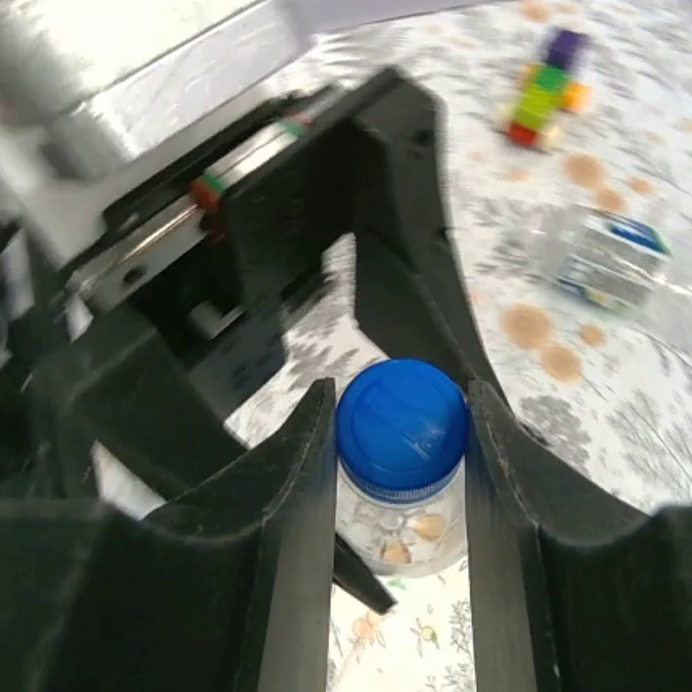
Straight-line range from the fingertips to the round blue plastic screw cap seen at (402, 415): 1.4 centimetres.
